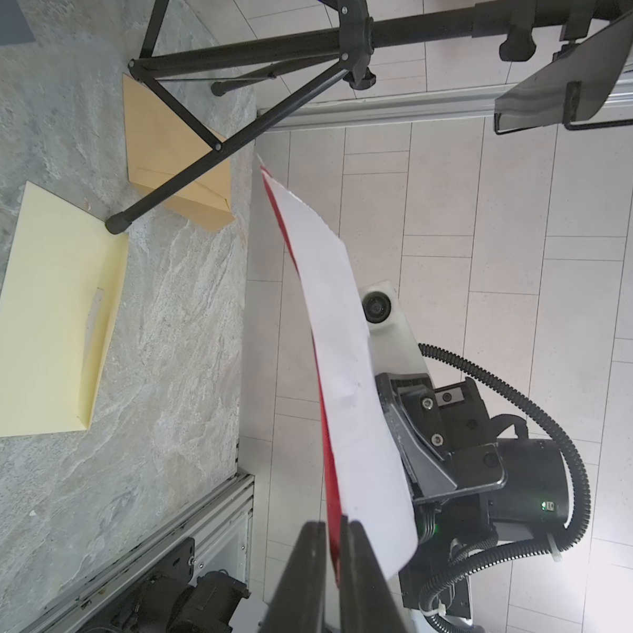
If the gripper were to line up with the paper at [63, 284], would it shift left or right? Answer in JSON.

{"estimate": "left"}

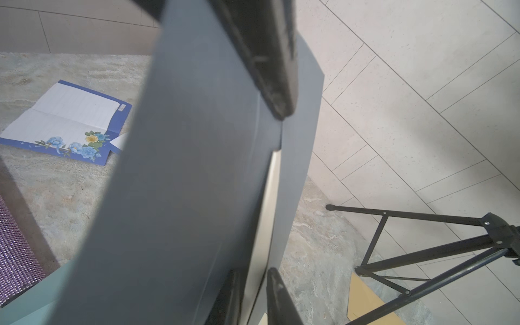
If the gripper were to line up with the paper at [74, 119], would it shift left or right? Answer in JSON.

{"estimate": "left"}

